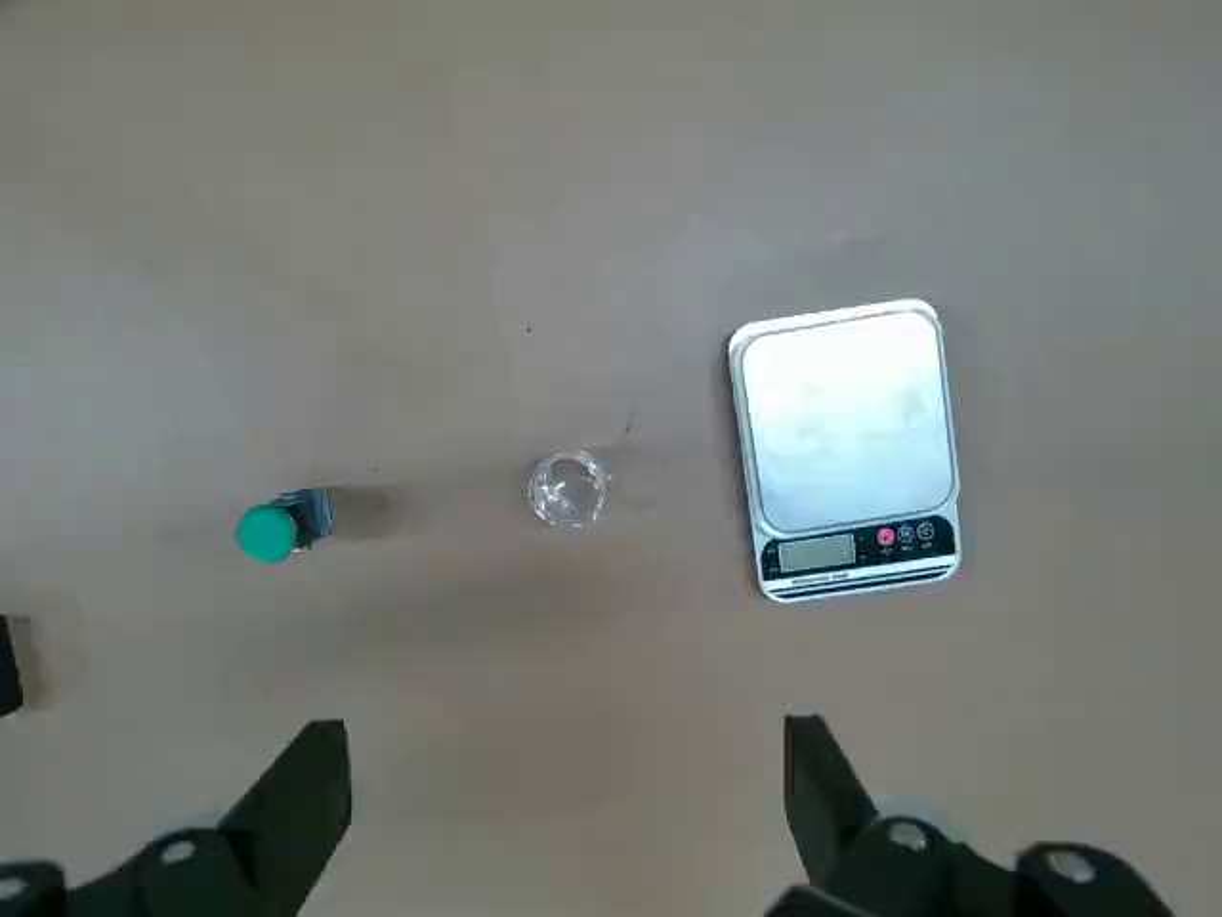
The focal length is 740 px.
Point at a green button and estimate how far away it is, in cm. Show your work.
Position in the image: (264, 530)
Edge pixels: (235, 534), (296, 534)
Apparent size = 296 - 235 = 61 px
Actual size ≈ 4.1 cm
Depth = focal length · actual size / apparent size = 740 · 4.1 / 61 = 49.7 cm
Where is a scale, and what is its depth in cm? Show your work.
Position in the image: (842, 396)
Edge pixels: (830, 311), (866, 590)
Apparent size = √((866 - 830)² + (590 - 311)²) = 281 px
Actual size ≈ 20.2 cm
Depth = focal length · actual size / apparent size = 740 · 20.2 / 281 = 53.2 cm
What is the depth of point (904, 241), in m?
0.522
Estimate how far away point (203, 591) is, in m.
0.567
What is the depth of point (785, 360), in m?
0.503
